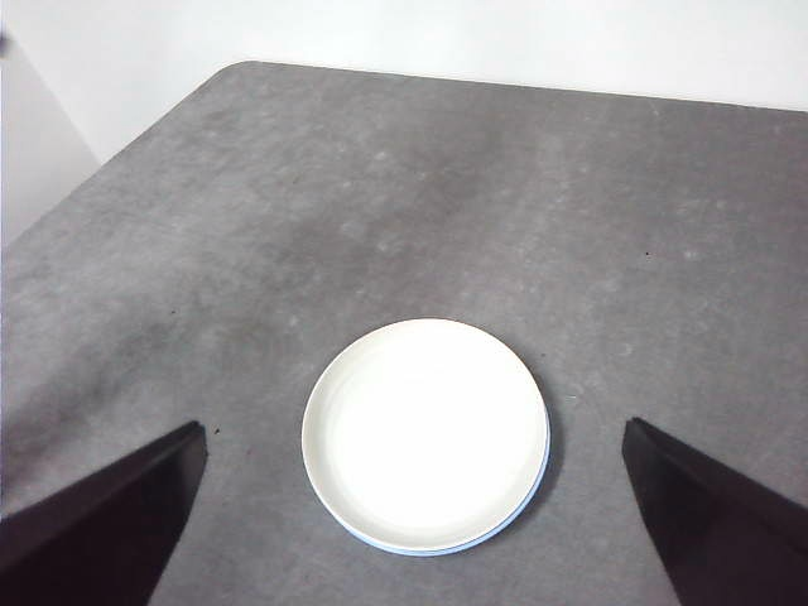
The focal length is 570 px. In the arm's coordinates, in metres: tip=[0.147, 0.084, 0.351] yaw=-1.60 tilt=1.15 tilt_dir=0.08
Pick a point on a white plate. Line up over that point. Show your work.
White plate: pixel (537, 477)
Going straight down, the gripper lands: below the picture
Gap right in the picture ≈ 0.028 m
Gap up in the picture ≈ 0.143 m
Picture right, in the arm's axes = (cos(yaw), sin(yaw)) = (cos(-1.60), sin(-1.60)) = (-0.029, -1.000)
Picture up, in the arm's axes = (-sin(yaw), cos(yaw)) = (1.000, -0.029)
Move = gap right × picture right + gap up × picture up = 0.028 × (-0.029, -1.000) + 0.143 × (1.000, -0.029) = (0.142, -0.032) m
New position = tip + move = (0.147, 0.084) + (0.142, -0.032) = (0.289, 0.052) m
Distance to move = √(0.142² + (-0.032)²) = 0.146 m
Lined up before the move (within 0.02 m)? 0.146 ≥ 0.02, so no
